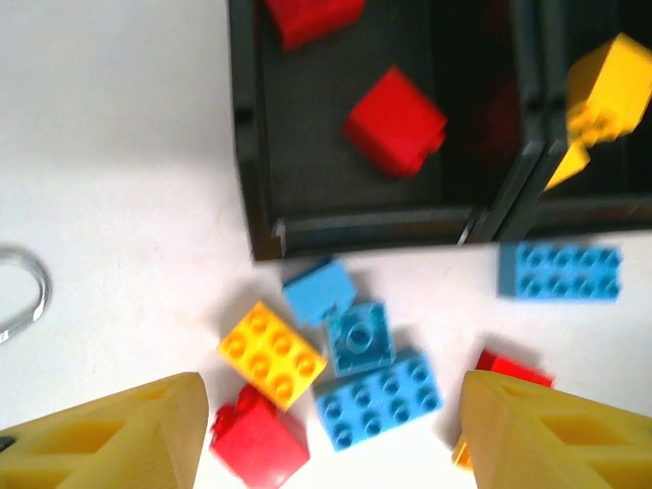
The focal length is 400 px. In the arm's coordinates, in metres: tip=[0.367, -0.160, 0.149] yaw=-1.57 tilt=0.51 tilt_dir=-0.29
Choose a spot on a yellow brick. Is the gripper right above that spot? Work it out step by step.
Yellow brick: pixel (272, 357)
Going straight down, the gripper lands at: (300, 325)
Error right in the image ≈ -0.014 m
Error up in the image ≈ -0.017 m
Image right, in the arm's axes = (cos(yaw), sin(yaw)) = (cos(-1.57), sin(-1.57)) = (0.001, -1.000)
Image up, in the arm's axes = (-sin(yaw), cos(yaw)) = (1.000, 0.001)
Move = error right * image right + error up * image up = -0.014 * (0.001, -1.000) + (-0.017) * (1.000, 0.001) = (-0.017, 0.014) m
New position = tip + move = (0.367, -0.160) + (-0.017, 0.014) = (0.350, -0.146) m
Length of the move = sqrt((-0.017)^2 + 0.014^2) = 0.022 m
Lined up (within 0.02 m)? 0.022 >= 0.02, so no
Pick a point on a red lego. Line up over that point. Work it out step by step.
Red lego: pixel (394, 124)
Going straight down, the gripper lands at: (300, 325)
Error right in the image ≈ 0.047 m
Error up in the image ≈ 0.097 m
Image right, in the arm's axes = (cos(yaw), sin(yaw)) = (cos(-1.57), sin(-1.57)) = (0.001, -1.000)
Image up, in the arm's axes = (-sin(yaw), cos(yaw)) = (1.000, 0.001)
Move = error right * image right + error up * image up = 0.047 * (0.001, -1.000) + 0.097 * (1.000, 0.001) = (0.097, -0.047) m
New position = tip + move = (0.367, -0.160) + (0.097, -0.047) = (0.464, -0.207) m
Length of the move = sqrt(0.097^2 + (-0.047)^2) = 0.108 m
Lined up before moving (within 0.02 m)? 0.108 >= 0.02, so no
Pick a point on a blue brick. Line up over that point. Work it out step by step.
Blue brick: pixel (537, 270)
Going straight down, the gripper lands at: (300, 325)
Error right in the image ≈ 0.132 m
Error up in the image ≈ 0.024 m
Image right, in the arm's axes = (cos(yaw), sin(yaw)) = (cos(-1.57), sin(-1.57)) = (0.001, -1.000)
Image up, in the arm's axes = (-sin(yaw), cos(yaw)) = (1.000, 0.001)
Move = error right * image right + error up * image up = 0.132 * (0.001, -1.000) + 0.024 * (1.000, 0.001) = (0.024, -0.132) m
New position = tip + move = (0.367, -0.160) + (0.024, -0.132) = (0.391, -0.292) m
Length of the move = sqrt(0.024^2 + (-0.132)^2) = 0.134 m
Lined up before moving (within 0.02 m)? 0.134 >= 0.02, so no
